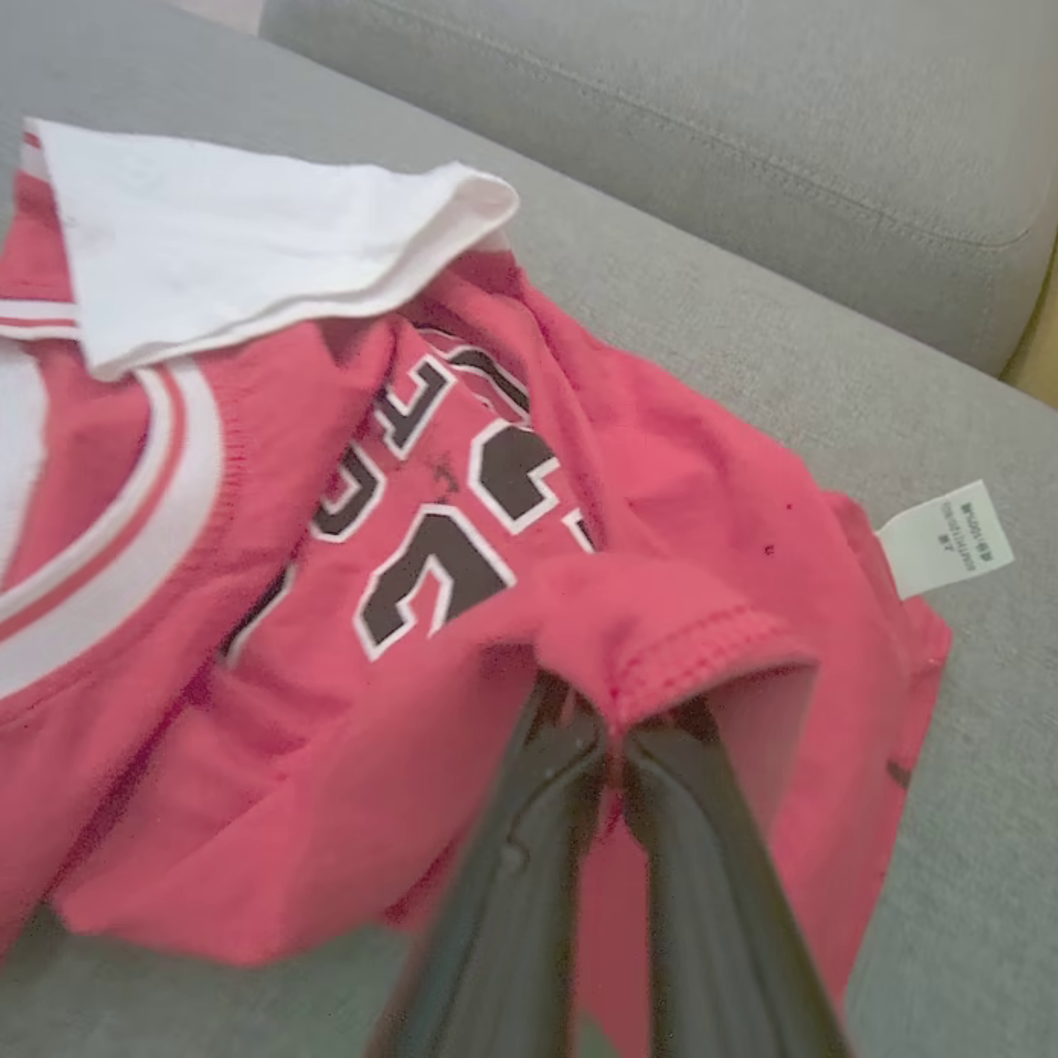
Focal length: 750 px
Depth reading at the small white label at column 947, row 540? Tell me briefly.
=> Estimated at 205 millimetres.
Quick check: the small white label at column 947, row 540 wider than 40 millimetres?
=> no
